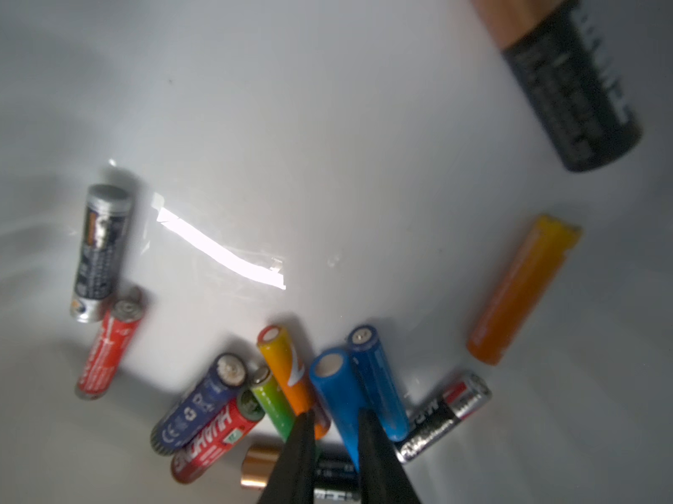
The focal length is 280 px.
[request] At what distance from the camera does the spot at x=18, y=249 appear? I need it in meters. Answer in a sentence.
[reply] It's about 0.081 metres away.
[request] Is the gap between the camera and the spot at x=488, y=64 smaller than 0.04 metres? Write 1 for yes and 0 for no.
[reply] 0
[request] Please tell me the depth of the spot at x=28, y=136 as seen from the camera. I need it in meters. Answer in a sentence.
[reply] The spot at x=28, y=136 sits about 0.074 metres away.
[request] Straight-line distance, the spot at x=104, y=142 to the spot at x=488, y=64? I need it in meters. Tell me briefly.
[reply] About 0.099 metres apart.
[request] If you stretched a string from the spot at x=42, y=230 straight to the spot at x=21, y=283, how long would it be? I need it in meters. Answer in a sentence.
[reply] That's roughly 0.017 metres.
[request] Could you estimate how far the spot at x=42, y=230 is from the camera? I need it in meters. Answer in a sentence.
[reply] The depth is 0.084 metres.
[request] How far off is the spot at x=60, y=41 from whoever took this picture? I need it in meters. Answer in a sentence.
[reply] Its depth is about 0.065 metres.
